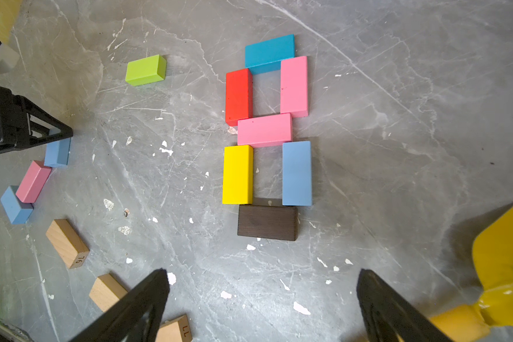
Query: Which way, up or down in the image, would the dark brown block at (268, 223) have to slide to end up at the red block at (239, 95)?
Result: up
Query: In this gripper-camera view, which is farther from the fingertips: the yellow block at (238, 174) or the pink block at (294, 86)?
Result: the pink block
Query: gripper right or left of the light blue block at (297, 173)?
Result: left
